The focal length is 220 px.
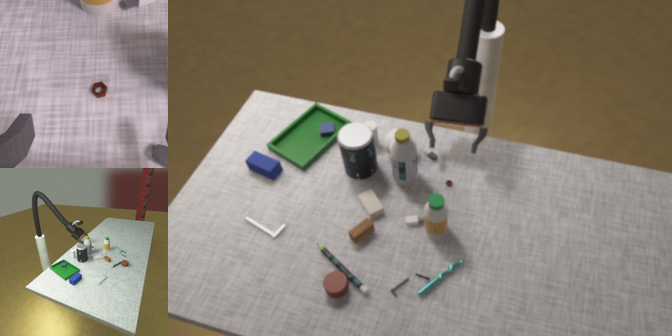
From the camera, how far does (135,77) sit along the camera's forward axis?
209 millimetres

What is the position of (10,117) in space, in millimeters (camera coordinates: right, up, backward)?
(-67, -31, -212)

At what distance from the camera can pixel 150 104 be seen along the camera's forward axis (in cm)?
19.4

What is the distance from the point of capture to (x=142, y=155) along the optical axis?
0.175 metres

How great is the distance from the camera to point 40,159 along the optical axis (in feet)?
0.621

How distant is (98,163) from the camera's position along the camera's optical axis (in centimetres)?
17.9

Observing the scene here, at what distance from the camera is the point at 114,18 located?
24.7 cm

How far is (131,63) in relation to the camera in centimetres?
21.7

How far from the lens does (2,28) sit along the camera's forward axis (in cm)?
26.6

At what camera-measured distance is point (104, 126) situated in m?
0.192

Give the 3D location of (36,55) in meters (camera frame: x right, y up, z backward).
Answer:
(-0.049, 0.029, -0.240)
